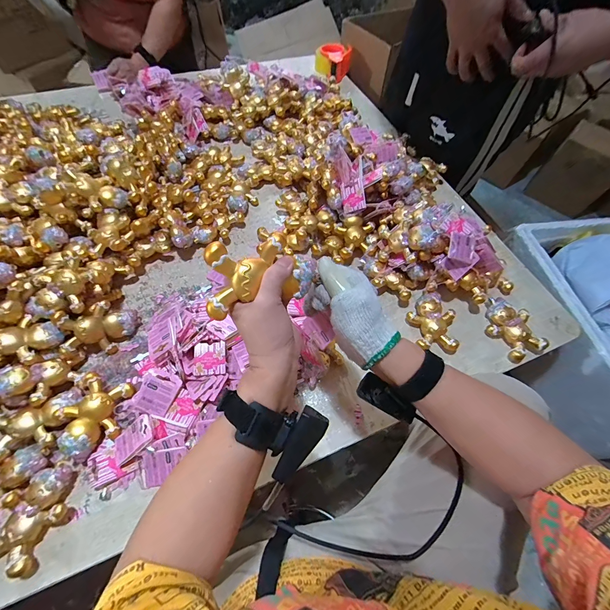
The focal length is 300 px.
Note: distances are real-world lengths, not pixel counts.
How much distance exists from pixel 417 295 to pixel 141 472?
0.542 meters

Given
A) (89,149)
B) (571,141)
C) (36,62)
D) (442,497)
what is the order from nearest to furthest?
(442,497), (89,149), (36,62), (571,141)

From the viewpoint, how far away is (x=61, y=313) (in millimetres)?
467

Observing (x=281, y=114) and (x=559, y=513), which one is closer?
(x=559, y=513)

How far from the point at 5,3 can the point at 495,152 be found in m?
2.062

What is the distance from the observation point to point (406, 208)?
0.591 meters

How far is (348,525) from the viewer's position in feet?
1.375

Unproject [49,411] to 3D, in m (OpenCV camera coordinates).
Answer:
(-0.371, 0.154, 0.439)

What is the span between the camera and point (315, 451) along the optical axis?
45.4cm

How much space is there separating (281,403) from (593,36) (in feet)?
2.558

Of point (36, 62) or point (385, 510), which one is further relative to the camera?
point (36, 62)

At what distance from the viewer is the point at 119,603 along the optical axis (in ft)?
0.659

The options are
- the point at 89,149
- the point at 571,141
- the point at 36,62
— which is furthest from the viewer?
the point at 571,141

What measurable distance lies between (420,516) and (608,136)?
94.25 inches

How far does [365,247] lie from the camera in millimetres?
604

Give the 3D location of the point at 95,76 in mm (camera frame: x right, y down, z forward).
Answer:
(-608, -662, 877)

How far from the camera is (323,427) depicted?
11.78 inches

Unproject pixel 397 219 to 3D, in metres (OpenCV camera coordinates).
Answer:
(0.186, -0.171, 0.606)

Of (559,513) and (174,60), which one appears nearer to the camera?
(559,513)

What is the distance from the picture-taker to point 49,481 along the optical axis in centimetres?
39.0

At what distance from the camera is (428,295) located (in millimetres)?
563

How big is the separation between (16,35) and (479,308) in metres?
2.215

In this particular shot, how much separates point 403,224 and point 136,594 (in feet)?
1.903
